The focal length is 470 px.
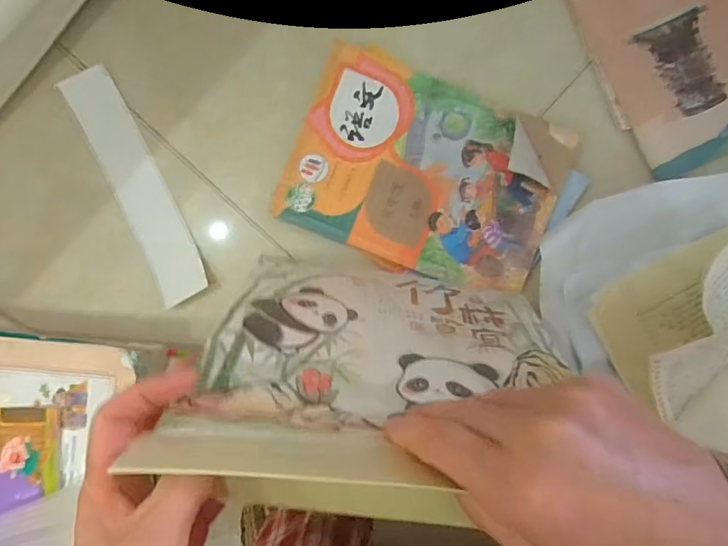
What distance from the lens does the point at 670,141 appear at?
46.4 centimetres

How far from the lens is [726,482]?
163 millimetres

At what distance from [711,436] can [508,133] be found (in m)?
0.34

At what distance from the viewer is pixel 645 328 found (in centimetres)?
44.6

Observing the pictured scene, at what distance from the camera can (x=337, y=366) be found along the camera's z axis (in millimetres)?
297

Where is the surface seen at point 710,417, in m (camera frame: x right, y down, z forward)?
(0.324, 0.135, 0.436)

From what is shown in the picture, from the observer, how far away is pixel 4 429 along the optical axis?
0.40 metres

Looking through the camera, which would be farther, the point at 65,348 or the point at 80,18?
the point at 80,18

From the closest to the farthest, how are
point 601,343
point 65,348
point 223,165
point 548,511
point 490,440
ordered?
point 548,511
point 490,440
point 65,348
point 601,343
point 223,165

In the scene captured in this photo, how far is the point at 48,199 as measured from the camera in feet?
1.63

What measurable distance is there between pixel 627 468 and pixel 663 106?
43.2 centimetres

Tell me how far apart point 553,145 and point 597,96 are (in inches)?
2.84

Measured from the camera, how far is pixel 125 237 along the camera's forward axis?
50.0 centimetres

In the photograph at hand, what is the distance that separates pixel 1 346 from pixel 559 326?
50.3 centimetres

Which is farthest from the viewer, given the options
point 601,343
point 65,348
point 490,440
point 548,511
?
point 601,343

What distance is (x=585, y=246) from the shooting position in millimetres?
447

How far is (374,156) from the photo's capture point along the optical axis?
465 mm

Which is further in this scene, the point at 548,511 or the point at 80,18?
the point at 80,18

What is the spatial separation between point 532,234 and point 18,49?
1.741 feet

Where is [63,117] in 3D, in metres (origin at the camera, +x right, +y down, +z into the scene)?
(-0.308, -0.159, 0.488)

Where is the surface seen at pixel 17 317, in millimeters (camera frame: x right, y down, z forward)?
(-363, 47, 501)

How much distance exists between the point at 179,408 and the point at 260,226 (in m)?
0.27
